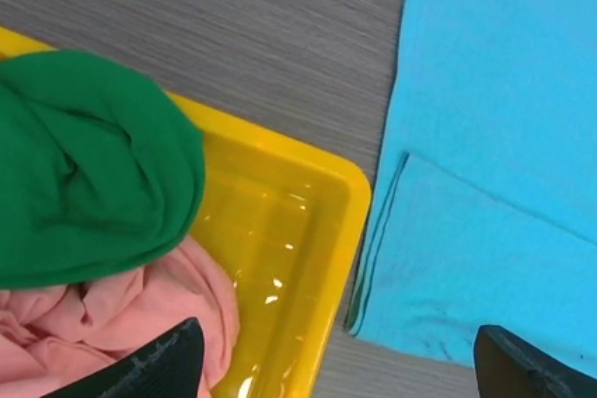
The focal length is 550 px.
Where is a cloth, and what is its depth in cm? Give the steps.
Position in the image: (56, 168)
Edge pixels: (55, 52), (55, 283)
Apparent size = 283 - 52 = 231 px
True size ≈ 10.1 cm
Depth = focal length · true size / apparent size = 550 · 10.1 / 231 = 24.0 cm
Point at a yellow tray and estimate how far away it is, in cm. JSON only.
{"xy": [285, 208], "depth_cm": 33.5}
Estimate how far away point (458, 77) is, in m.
0.370
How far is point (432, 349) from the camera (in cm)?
35.6
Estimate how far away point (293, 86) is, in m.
0.341
